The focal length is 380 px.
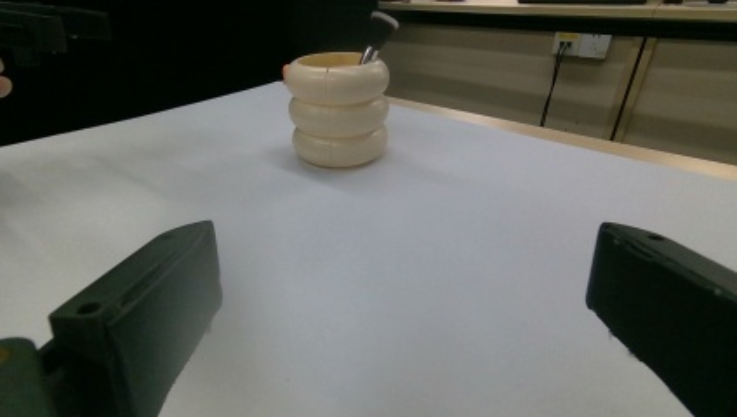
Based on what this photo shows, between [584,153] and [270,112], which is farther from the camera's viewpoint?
[270,112]

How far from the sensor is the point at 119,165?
1.340 feet

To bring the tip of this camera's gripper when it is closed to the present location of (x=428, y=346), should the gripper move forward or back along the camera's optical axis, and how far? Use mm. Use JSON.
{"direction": "forward", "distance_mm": 88}

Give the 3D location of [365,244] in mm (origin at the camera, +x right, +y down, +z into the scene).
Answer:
(-1, 27, 279)

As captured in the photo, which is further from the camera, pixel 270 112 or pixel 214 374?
pixel 270 112

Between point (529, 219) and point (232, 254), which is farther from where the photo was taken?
point (529, 219)

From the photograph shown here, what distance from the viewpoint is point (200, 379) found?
0.616 ft

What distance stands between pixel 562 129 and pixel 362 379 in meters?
1.51

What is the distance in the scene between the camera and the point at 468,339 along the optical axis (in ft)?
0.67

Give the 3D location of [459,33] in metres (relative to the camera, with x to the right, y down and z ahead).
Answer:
(0.372, -0.706, 1.524)

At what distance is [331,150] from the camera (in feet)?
1.22

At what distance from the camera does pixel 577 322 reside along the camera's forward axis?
0.21 metres

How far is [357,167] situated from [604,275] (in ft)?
1.04

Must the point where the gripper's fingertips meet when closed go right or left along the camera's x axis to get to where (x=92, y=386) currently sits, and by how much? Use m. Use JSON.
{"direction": "left", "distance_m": 0.050}

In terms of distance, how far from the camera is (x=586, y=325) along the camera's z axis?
20.9cm

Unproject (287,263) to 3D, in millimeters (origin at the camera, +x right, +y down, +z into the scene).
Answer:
(-56, 38, 263)

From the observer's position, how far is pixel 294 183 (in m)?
0.36

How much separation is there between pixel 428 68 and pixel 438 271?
1.59 m

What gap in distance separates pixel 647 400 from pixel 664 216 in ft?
0.61

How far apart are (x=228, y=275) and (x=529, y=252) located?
207 millimetres

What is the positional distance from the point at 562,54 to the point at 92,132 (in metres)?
1.40

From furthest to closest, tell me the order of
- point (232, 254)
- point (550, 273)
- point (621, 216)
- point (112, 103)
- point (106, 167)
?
point (112, 103), point (106, 167), point (621, 216), point (232, 254), point (550, 273)

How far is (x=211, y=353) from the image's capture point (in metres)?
0.20

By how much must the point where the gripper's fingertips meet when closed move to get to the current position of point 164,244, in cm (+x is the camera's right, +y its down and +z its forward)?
(-5.0, 0.1, -3.6)

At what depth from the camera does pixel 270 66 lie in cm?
107.5

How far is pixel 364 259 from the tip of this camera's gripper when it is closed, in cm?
15.4

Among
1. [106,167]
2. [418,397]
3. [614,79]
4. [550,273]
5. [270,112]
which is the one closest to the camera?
[418,397]
